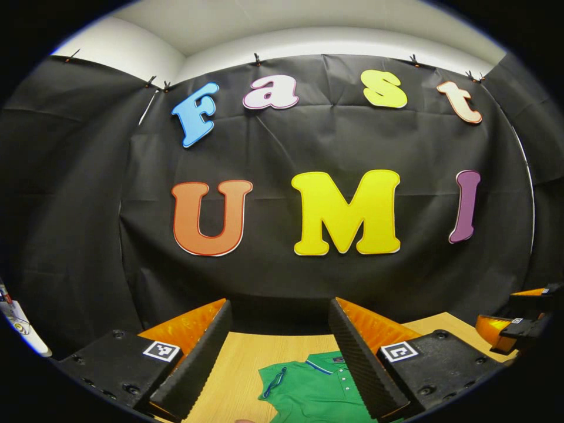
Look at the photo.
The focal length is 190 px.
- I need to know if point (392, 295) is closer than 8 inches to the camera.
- no
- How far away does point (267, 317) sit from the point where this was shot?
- 20.7 inches
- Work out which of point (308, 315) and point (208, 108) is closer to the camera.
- point (308, 315)
